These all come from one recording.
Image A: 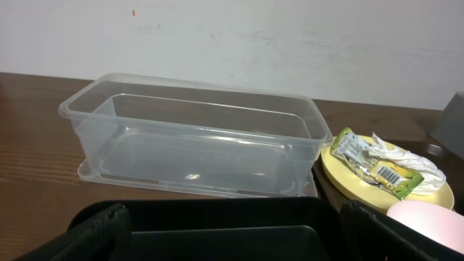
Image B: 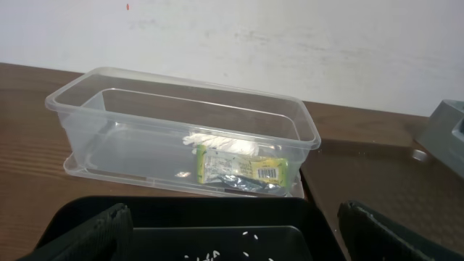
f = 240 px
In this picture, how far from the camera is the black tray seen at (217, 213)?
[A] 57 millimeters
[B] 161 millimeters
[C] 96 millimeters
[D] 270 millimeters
D
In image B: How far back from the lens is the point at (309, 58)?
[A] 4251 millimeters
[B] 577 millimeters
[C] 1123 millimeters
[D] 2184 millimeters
B
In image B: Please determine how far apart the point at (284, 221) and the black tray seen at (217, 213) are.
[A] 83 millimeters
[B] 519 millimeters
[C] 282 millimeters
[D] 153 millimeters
A
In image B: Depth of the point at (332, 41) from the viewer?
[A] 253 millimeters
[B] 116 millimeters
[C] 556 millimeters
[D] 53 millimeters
C
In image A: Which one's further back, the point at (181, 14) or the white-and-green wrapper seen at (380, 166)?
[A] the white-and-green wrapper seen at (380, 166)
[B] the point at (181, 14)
B
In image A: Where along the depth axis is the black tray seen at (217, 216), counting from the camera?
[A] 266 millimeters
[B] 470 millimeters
A
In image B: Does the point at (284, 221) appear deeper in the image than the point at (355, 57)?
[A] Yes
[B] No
B
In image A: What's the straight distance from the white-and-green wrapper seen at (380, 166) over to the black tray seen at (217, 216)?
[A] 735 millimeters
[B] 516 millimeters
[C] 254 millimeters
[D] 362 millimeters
C
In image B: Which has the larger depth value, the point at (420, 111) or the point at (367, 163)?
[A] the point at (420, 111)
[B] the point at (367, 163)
A
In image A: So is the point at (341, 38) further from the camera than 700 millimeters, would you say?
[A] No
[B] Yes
A
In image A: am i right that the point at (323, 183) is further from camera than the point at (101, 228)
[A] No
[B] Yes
B
